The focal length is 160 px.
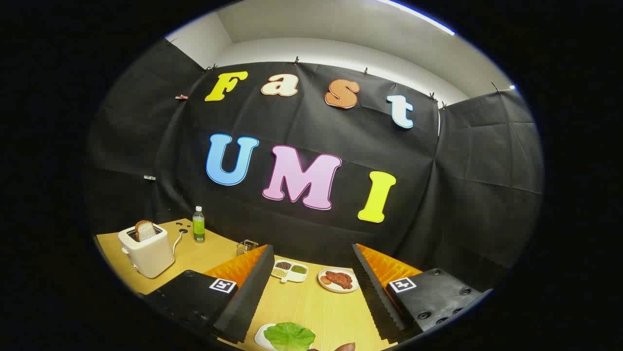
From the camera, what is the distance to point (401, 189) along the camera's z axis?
0.767 meters

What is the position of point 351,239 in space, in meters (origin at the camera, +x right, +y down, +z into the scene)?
(0.186, 0.339, 0.764)

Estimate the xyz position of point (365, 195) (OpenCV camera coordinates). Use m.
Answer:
(0.246, 0.076, 0.765)

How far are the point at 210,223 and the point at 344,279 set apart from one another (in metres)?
0.802

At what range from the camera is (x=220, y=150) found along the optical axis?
2.539ft

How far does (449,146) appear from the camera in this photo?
674 millimetres

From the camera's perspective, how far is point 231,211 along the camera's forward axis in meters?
0.773

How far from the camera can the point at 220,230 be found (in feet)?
2.541

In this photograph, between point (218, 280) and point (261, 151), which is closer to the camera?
point (218, 280)

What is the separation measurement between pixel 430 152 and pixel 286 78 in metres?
1.021

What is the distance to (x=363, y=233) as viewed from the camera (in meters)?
0.765

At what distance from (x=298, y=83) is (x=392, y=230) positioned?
43.71 inches

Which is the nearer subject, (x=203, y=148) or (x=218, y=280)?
(x=218, y=280)

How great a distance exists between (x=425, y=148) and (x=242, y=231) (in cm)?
118.0

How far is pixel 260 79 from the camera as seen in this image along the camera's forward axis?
77.8cm

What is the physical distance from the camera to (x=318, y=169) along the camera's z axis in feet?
2.497

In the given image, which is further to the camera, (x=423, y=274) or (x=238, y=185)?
(x=238, y=185)

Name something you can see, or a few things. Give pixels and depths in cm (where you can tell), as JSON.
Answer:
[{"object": "bottle", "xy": [198, 224], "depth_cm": 58.8}, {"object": "wooden table", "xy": [311, 307]}, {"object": "white tray", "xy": [259, 336]}, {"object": "toaster", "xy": [147, 253]}]
